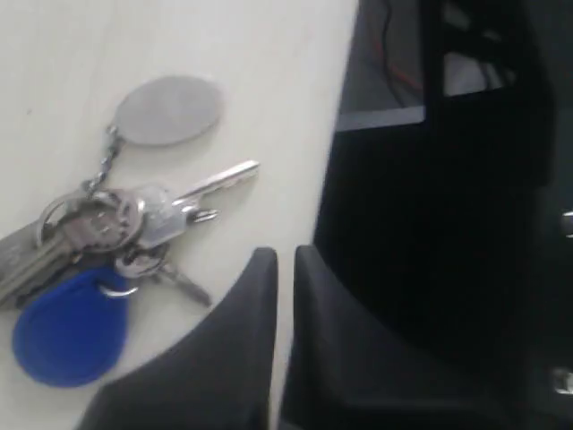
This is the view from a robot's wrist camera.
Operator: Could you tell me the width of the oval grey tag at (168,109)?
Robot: 25 millimetres
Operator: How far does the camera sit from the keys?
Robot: 142 millimetres
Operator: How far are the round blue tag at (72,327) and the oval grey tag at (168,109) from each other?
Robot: 77 millimetres
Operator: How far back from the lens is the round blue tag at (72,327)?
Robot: 136 millimetres
